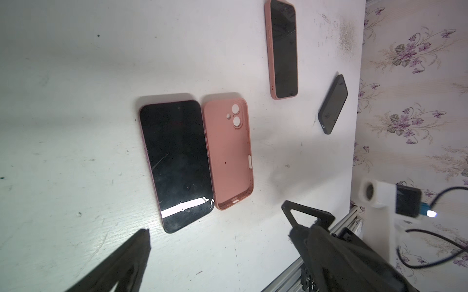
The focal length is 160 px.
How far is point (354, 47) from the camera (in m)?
0.514
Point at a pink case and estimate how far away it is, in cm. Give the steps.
Pixel: (228, 139)
Edges: (224, 99), (233, 204)
Size in pixels = √((233 - 224)² + (204 - 99)²) = 105 px
Real size ≈ 15.4 cm
Depth = focal length × real size / size in pixels = 160 × 15.4 / 105 = 23.5 cm
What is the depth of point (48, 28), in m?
0.132
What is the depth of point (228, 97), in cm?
24.2
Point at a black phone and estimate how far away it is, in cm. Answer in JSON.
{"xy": [330, 110], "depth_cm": 43.1}
